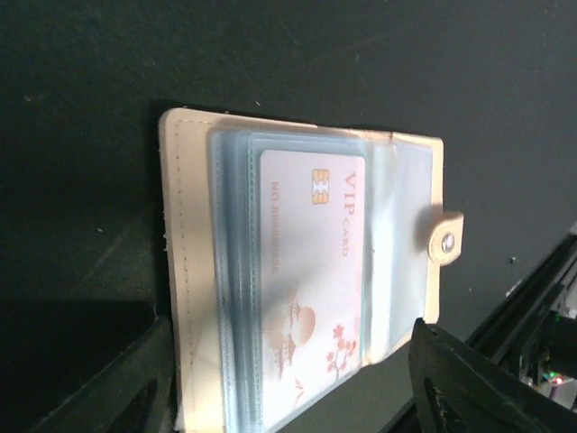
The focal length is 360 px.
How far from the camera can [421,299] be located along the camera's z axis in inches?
7.34

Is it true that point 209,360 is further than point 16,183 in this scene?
Yes

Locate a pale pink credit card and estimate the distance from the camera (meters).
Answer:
(311, 271), 0.119 meters

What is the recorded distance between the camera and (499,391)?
5.9cm

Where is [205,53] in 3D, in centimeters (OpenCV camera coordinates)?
(-2.4, -4.7, 10.0)

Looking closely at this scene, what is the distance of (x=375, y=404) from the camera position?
17.8 cm

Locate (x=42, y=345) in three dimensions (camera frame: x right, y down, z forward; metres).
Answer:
(-0.055, 0.028, 0.078)

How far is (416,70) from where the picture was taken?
0.585 feet

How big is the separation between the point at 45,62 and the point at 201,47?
3.9 centimetres

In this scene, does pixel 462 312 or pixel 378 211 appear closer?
pixel 378 211

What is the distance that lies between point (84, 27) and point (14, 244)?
0.165ft

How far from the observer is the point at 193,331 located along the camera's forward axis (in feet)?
0.324

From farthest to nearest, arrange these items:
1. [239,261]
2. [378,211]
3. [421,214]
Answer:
[421,214] → [378,211] → [239,261]

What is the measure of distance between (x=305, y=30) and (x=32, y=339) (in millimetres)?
122

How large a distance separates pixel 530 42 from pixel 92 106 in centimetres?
35.7

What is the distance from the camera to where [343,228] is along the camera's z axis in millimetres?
130

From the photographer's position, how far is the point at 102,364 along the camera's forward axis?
0.068 m

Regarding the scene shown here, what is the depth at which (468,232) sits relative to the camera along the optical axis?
24.0 centimetres
